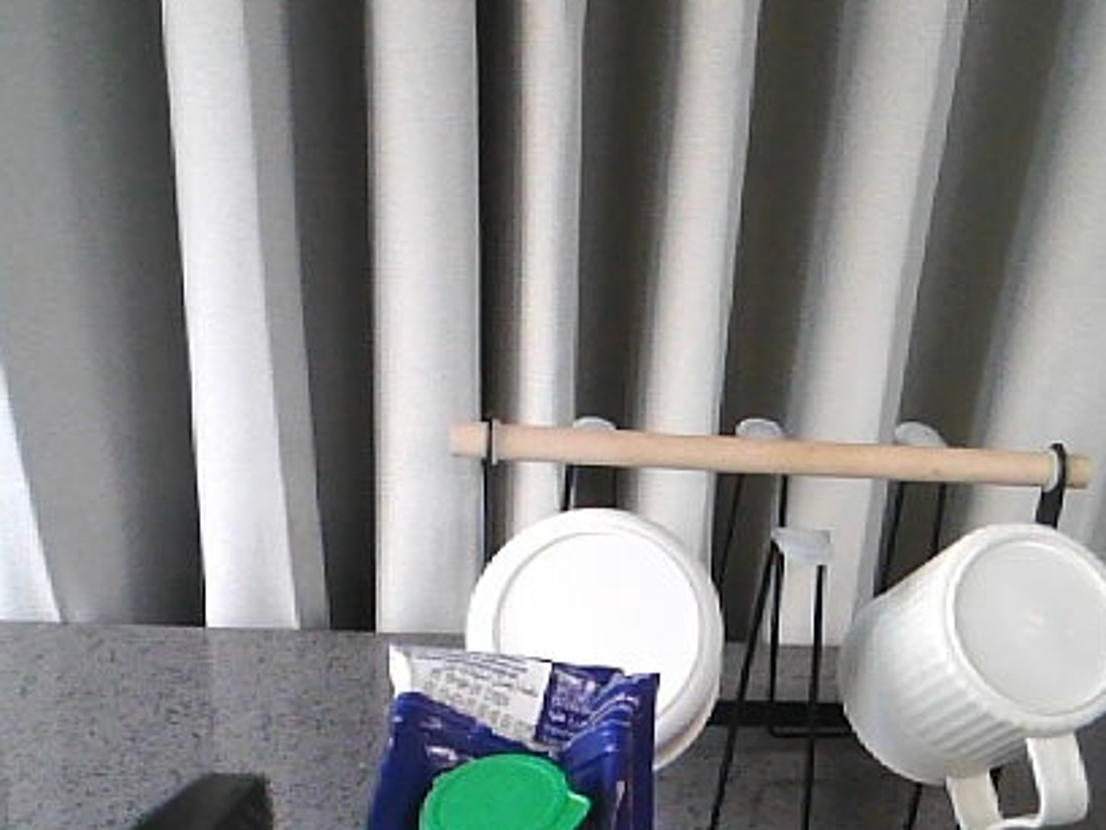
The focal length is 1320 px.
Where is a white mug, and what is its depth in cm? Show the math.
Pixel: (1001, 647)
Endpoints: (922, 565), (1085, 801)
Apparent span = √((1085 - 922)² + (801 - 565)²) = 287 px
Real span ≈ 9.8 cm
Depth = focal length × real span / apparent span = 1320 × 9.8 / 287 = 45.1 cm
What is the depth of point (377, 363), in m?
0.632
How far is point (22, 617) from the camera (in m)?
0.667
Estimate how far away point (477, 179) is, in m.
0.592
